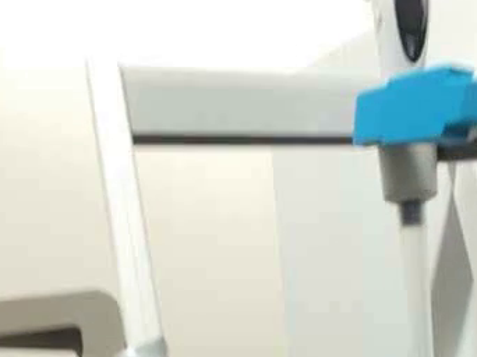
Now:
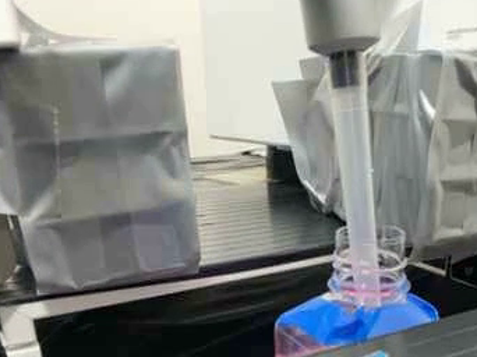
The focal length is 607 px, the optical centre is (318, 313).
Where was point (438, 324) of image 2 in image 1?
out of view
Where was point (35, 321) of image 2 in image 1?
out of view
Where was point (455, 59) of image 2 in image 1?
out of view
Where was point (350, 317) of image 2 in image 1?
out of view
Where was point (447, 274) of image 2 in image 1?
out of view
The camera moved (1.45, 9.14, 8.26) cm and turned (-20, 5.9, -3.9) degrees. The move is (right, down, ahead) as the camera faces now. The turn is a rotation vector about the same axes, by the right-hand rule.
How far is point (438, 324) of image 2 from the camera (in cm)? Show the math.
In image 1: out of view, so can't triangulate
Depth by eye: about 27.8 cm
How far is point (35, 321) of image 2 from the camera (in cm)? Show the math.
In image 1: out of view, so can't triangulate
Depth by eye: about 31.3 cm
